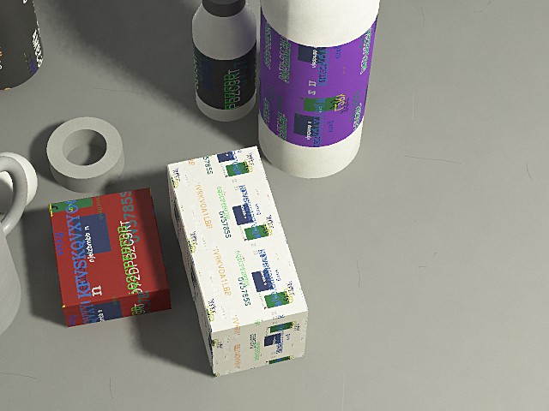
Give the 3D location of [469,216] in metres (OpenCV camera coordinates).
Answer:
(0.140, 0.008, 0.891)

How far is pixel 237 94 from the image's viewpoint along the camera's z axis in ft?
2.972

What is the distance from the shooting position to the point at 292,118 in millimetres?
848

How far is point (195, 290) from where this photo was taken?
0.818m

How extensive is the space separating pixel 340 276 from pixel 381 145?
11.5 cm

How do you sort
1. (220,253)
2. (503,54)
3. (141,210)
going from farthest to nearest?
(503,54), (141,210), (220,253)

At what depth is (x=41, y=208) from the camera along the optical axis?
88.8 cm

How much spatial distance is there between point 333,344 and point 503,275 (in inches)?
5.20

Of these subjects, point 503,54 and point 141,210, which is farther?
point 503,54

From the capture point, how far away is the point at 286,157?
891 mm

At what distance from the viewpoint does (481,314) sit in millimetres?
850

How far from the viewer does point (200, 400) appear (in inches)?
31.98

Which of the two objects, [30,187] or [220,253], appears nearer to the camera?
[220,253]

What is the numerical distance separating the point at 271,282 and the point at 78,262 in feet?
0.451

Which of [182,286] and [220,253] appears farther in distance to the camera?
[182,286]

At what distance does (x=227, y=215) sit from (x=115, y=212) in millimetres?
89

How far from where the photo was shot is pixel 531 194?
0.902m

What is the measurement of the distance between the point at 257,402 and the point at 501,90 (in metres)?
0.317

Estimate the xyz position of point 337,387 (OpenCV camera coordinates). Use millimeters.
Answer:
(41, 120, 819)

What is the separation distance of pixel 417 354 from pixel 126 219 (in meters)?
0.217

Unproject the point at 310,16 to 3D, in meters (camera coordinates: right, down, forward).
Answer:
(0.022, -0.115, 0.755)

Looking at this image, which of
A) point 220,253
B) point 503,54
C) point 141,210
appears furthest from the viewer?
point 503,54

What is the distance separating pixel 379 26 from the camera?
983mm
